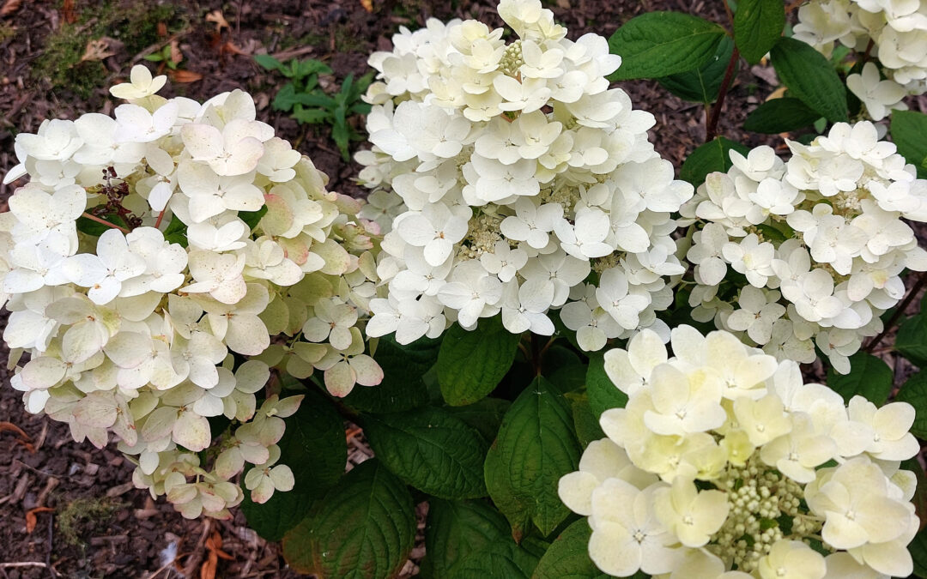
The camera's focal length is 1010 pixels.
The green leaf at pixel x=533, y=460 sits 49.0 cm from the camera.
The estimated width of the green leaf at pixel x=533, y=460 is 4.4 cm.
